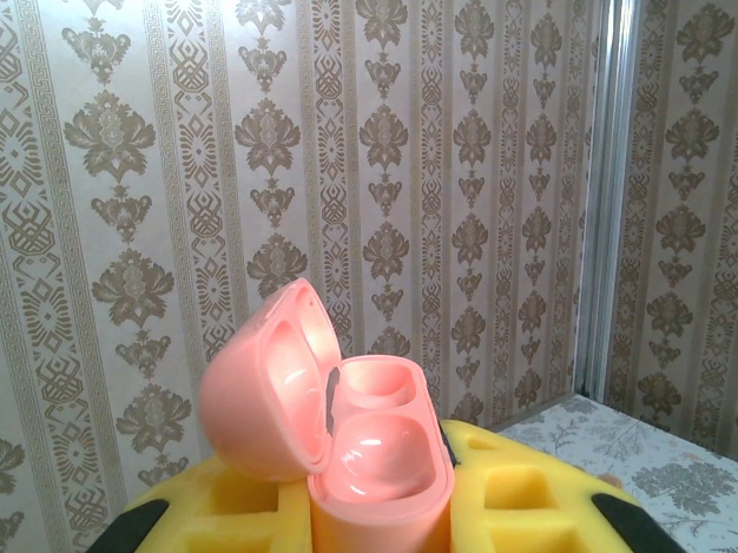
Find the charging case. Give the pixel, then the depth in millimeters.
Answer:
(376,460), 73 millimeters

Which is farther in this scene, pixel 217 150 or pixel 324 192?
pixel 324 192

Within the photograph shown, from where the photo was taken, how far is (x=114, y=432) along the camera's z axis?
440mm

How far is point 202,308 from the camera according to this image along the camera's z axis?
1.521 ft

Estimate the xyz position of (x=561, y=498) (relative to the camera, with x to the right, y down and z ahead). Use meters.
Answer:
(0.025, 0.029, 0.060)

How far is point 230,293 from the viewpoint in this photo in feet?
1.560

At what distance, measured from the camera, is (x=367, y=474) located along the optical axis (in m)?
0.070

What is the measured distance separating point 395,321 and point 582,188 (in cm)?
41.2

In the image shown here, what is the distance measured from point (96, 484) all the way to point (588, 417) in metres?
0.672

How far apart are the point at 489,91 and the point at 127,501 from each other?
2.102ft

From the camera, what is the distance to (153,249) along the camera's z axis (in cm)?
43.0

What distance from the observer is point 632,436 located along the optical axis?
26.19 inches

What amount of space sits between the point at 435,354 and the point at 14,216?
497mm

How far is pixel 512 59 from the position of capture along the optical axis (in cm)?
62.0

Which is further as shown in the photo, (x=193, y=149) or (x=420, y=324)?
(x=420, y=324)

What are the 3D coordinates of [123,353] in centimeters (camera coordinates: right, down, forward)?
(-23.2, 7.2, 43.2)

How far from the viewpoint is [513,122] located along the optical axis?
0.644 metres

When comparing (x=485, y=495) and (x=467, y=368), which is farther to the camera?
(x=467, y=368)
